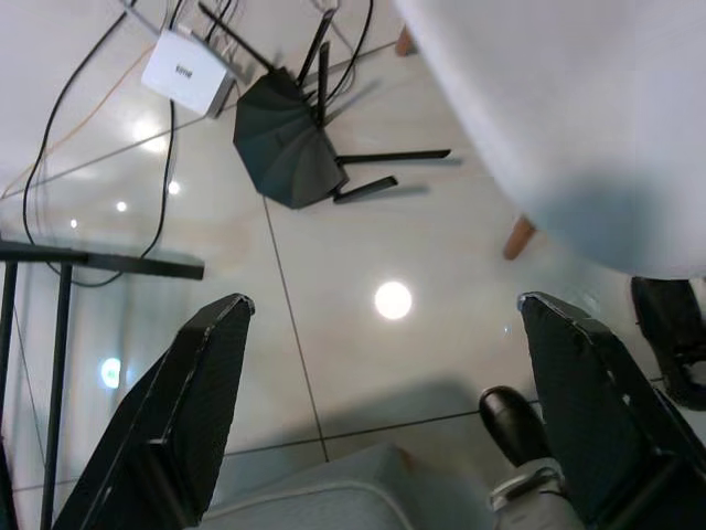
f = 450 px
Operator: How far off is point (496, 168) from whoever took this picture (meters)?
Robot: 0.270 meters
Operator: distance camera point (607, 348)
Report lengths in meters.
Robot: 0.079 meters
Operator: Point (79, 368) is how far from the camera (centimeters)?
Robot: 88.6 centimeters
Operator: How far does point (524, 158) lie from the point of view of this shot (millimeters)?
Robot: 262 millimeters
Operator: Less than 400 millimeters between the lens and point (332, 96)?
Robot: nope
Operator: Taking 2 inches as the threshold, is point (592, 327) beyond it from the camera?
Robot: yep
